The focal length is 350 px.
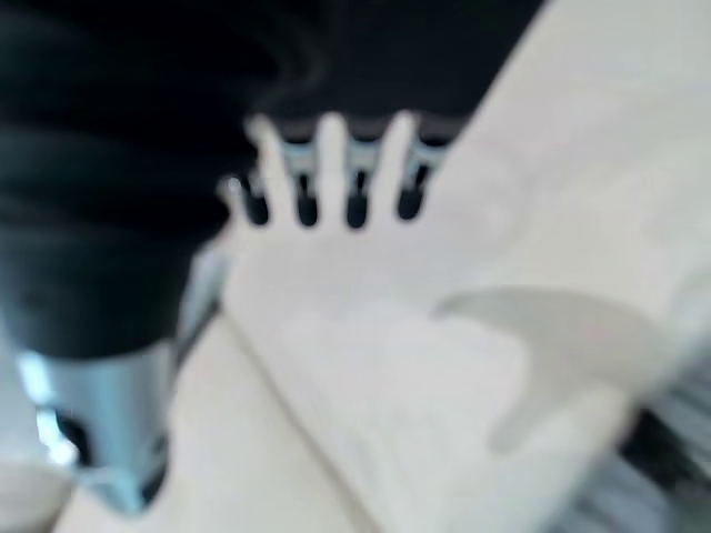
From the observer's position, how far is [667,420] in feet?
0.644

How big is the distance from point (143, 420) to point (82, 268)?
0.173 ft

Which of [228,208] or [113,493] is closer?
[228,208]

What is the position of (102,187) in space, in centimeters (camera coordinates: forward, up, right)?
(5.3, 1.4, -3.5)

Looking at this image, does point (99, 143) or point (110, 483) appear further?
point (110, 483)

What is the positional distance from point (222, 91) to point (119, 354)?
2.45 inches

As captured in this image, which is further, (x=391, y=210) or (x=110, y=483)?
(x=391, y=210)

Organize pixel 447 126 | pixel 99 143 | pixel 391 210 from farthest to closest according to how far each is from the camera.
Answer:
1. pixel 391 210
2. pixel 447 126
3. pixel 99 143

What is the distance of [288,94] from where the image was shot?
2.78 inches

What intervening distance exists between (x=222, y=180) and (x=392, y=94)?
41 millimetres

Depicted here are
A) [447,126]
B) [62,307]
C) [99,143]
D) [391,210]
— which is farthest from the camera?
[391,210]

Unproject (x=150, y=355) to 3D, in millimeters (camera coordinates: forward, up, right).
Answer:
(86, -18, -46)

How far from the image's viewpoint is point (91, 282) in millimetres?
68

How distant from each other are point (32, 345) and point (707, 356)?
0.965 ft

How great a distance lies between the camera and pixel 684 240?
20.7 cm

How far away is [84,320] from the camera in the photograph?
73 millimetres

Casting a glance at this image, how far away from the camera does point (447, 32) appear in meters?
0.062

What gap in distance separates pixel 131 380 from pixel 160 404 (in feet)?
0.052

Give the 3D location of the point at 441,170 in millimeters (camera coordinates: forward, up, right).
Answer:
(318, 102, 93)

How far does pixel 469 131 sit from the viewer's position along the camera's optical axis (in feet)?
0.993

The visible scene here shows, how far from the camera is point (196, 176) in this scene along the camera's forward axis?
0.059 meters

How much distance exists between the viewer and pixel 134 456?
0.101 metres
